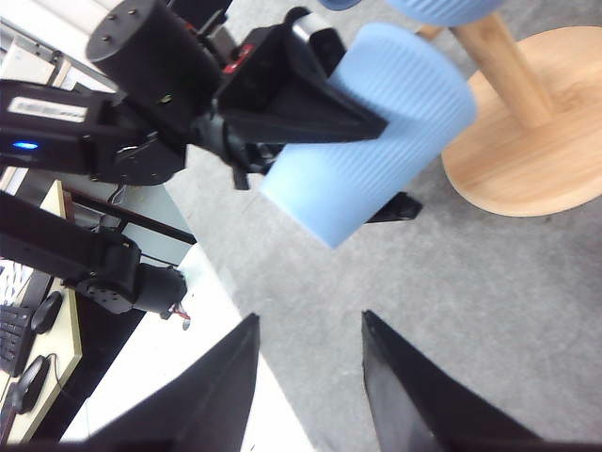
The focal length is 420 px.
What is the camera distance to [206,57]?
0.241m

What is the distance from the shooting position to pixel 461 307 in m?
0.313

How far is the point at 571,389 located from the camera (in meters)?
0.250

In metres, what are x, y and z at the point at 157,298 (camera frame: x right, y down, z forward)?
(-0.202, 0.097, 0.568)

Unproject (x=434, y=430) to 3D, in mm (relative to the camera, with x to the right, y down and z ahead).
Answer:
(21, 34, 71)

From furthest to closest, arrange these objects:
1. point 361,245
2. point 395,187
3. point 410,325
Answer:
point 361,245
point 410,325
point 395,187

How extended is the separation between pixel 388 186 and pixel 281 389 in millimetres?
270

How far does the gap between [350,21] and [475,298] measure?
39.7cm

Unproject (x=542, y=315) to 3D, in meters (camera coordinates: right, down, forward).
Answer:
(0.149, 0.058, 0.274)

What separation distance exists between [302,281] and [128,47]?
0.284 metres

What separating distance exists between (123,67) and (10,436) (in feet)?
3.227

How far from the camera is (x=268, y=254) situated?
492 millimetres

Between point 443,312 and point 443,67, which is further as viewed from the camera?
point 443,312

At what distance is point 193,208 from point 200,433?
2.000 feet

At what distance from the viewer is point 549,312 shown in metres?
0.272

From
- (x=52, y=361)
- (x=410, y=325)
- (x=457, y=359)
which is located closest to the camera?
(x=457, y=359)

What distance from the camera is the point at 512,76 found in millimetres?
262

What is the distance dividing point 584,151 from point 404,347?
0.819ft

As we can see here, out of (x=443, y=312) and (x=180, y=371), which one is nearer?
(x=443, y=312)

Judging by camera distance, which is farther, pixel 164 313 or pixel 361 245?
pixel 164 313

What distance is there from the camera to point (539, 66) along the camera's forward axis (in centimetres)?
32.1

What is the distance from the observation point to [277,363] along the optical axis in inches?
16.60

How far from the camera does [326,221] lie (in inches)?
8.59
